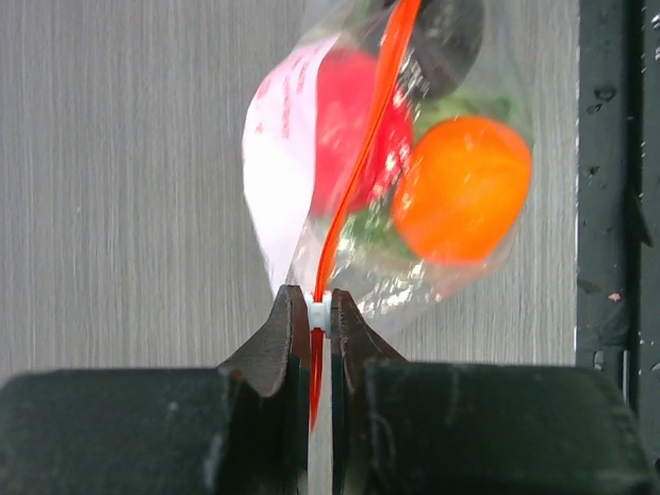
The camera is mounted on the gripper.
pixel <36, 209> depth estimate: 40 centimetres
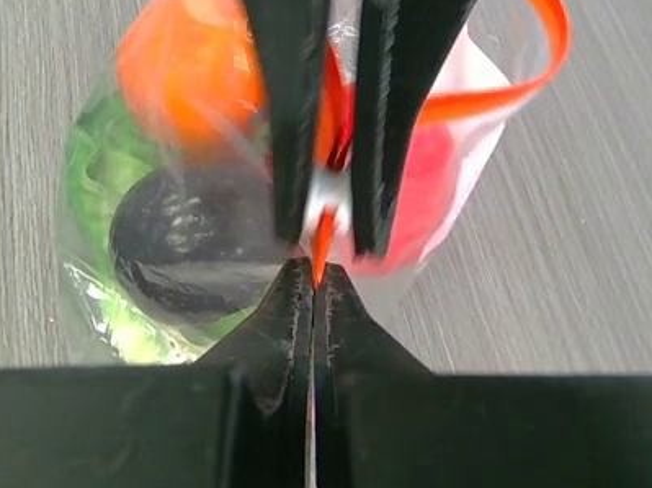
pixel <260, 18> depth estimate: 10 centimetres
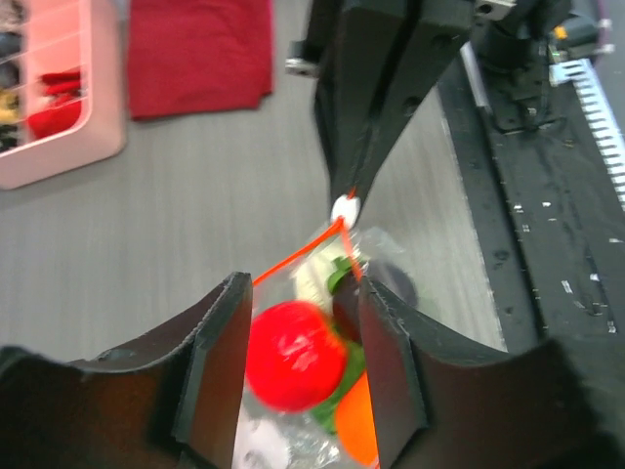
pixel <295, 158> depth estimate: 49 centimetres
